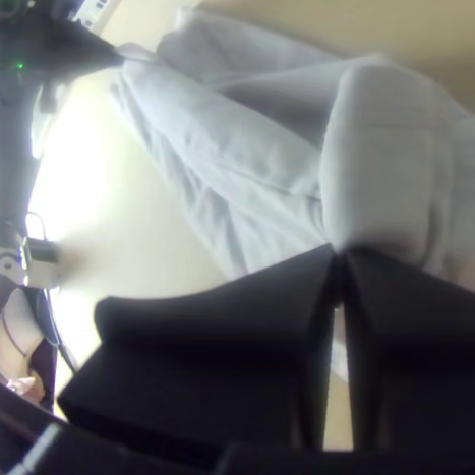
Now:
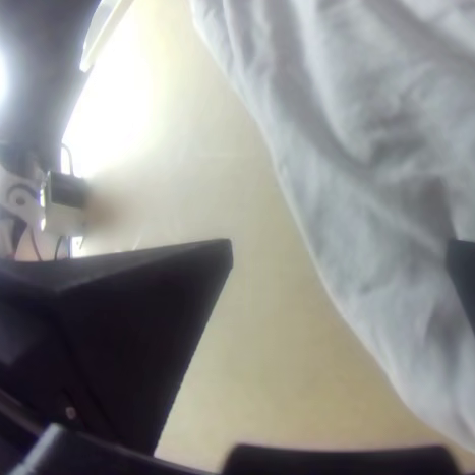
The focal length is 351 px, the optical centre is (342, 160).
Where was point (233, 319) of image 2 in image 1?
[167, 291]
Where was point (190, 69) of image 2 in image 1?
[121, 142]
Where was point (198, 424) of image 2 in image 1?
hidden
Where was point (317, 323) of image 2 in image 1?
[208, 272]
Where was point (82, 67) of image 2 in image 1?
[35, 154]
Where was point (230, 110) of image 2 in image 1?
[149, 163]
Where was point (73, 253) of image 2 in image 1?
[52, 301]
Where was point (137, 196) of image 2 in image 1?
[98, 237]
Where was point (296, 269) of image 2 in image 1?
[193, 243]
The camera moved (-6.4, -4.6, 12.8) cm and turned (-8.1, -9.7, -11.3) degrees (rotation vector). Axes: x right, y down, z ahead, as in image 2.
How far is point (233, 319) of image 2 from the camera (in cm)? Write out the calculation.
In image 1: (167, 291)
Lens distortion: too large to triangulate
Depth ≈ 18.9 cm
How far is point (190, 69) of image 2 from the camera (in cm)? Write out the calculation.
In image 1: (121, 142)
Lens distortion: too large to triangulate
Depth ≈ 27.9 cm
